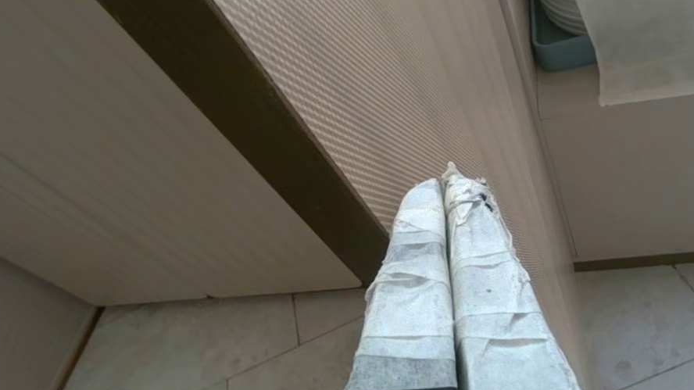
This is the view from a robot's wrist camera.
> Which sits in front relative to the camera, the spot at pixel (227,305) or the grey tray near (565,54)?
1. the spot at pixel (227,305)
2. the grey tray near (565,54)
2.
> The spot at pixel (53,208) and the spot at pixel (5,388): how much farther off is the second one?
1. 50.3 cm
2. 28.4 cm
2.
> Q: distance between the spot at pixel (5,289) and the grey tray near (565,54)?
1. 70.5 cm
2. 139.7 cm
2.
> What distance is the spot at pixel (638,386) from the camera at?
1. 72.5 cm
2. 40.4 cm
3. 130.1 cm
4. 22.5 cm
1.
